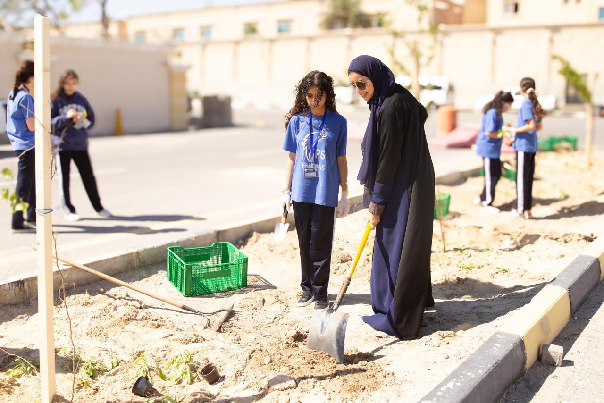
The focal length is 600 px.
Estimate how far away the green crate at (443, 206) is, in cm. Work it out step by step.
Edges: (441, 192), (437, 219)
Real size: about 35.7 cm
Size in pixels = sqrt((441 - 437)^2 + (219 - 192)^2) = 27 px
Depth = focal length * real size / size in pixels = 600 * 35.7 / 27 = 793.3 cm
